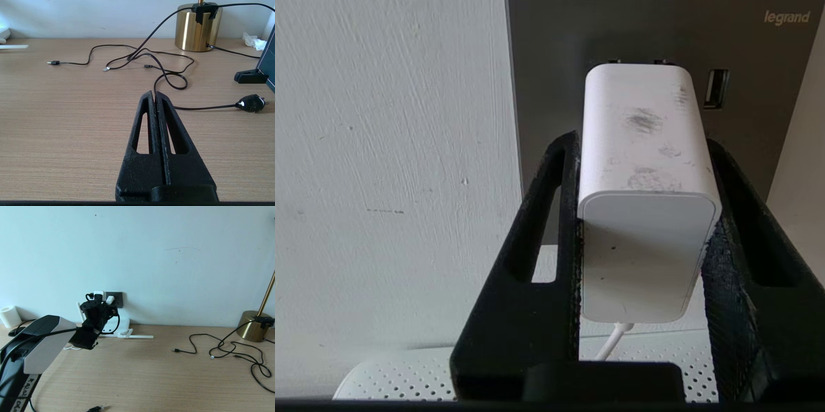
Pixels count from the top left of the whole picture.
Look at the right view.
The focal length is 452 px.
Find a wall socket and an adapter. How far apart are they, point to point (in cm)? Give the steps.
Wall socket: pixel (666, 50), depth ≈ 12.9 cm
Adapter: pixel (646, 188), depth ≈ 9.3 cm
Difference across the image ≈ 3.9 cm
Depth difference = 12.9 - 9.3 = 3.6 cm
Straight-line distance = √(difference across the image² + depth difference²) = √(3.9² + 3.6²) = 5.3 cm
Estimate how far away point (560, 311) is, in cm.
7.4
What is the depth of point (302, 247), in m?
0.17
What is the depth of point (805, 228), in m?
0.18
